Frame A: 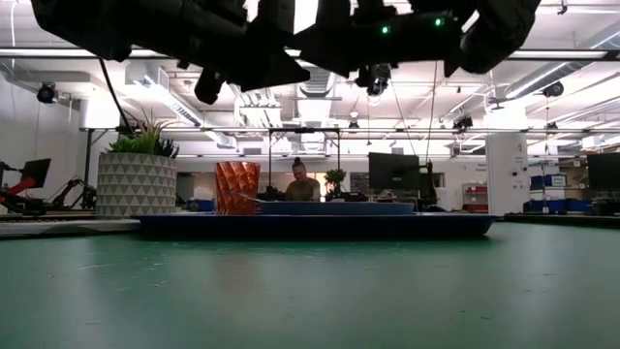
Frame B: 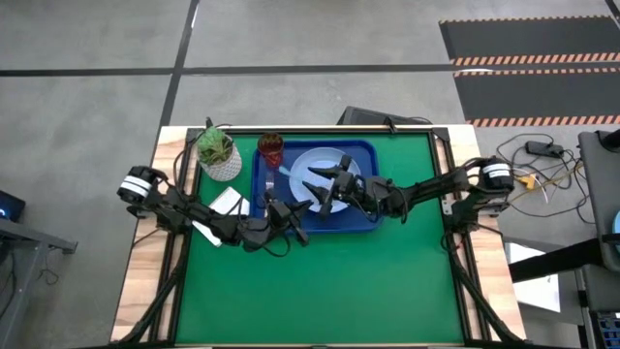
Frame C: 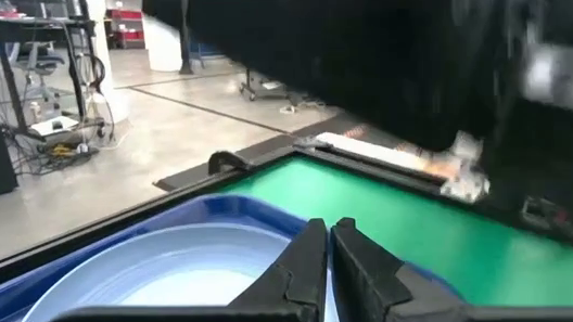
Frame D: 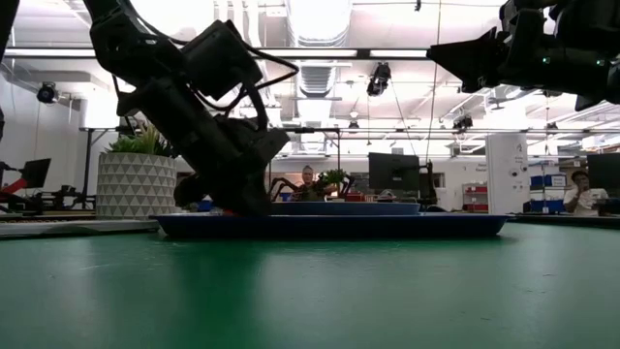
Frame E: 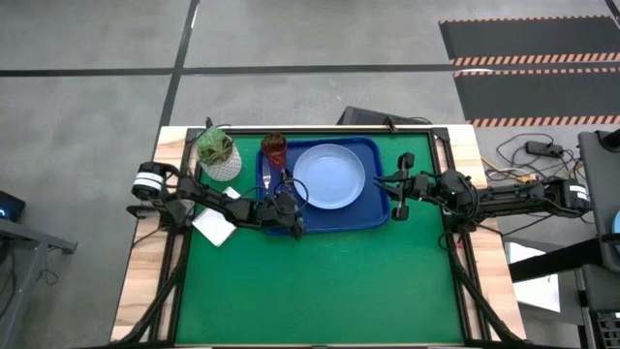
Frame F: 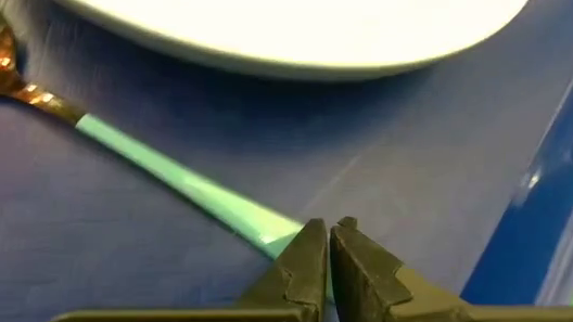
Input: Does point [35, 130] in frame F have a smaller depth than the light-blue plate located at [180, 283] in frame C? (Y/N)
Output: Y
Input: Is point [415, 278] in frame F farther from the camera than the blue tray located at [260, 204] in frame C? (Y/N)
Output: N
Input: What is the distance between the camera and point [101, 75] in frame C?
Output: About 3.23 m
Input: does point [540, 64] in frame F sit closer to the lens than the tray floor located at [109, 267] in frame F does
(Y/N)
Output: N
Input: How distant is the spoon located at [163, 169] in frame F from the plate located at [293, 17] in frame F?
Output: About 0.07 m
